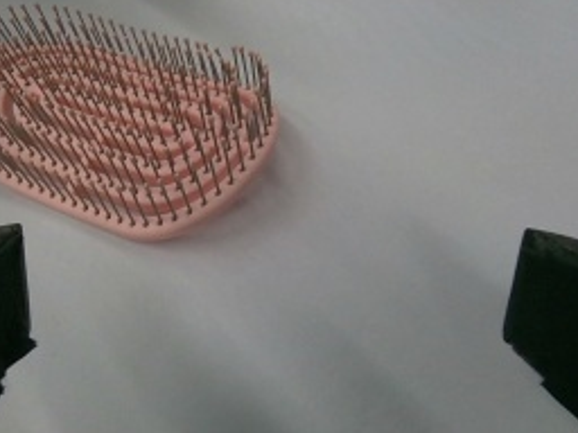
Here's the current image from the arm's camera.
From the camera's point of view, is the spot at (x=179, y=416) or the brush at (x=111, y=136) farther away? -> The brush at (x=111, y=136).
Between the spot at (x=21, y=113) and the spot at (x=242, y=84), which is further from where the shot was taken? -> The spot at (x=242, y=84).
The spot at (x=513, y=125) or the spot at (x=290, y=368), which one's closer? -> The spot at (x=290, y=368).
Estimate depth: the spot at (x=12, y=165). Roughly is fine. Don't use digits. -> Six inches.
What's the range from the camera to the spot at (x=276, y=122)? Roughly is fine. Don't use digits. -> Seven inches.
